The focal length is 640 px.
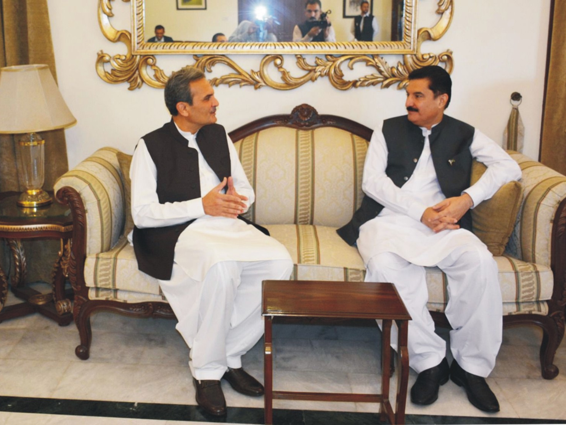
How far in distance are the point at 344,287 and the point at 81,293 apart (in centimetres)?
126

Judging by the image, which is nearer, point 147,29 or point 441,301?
point 441,301

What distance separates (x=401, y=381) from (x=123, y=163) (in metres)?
1.74

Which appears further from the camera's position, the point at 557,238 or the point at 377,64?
the point at 377,64

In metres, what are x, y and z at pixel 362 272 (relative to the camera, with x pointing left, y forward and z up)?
(-0.35, 2.80, -0.26)

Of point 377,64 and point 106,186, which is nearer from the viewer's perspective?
point 106,186

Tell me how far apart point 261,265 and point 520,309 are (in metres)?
1.13

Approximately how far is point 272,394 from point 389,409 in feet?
1.47

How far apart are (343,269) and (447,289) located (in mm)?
450

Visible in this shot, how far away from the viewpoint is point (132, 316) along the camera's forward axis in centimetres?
293

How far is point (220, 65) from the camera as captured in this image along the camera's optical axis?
3.56 m

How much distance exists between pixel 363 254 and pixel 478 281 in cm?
52

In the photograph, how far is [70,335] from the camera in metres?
3.19

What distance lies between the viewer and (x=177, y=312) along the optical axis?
2.71 metres

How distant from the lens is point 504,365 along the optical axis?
2.92m

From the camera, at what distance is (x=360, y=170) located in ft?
11.1

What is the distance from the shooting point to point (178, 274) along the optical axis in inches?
106

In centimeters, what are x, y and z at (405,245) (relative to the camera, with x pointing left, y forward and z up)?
(-53, 277, -14)

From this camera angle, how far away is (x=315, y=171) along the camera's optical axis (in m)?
3.38

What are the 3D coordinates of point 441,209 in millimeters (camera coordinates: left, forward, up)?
(-714, 2863, 15)

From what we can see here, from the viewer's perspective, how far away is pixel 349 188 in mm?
3376
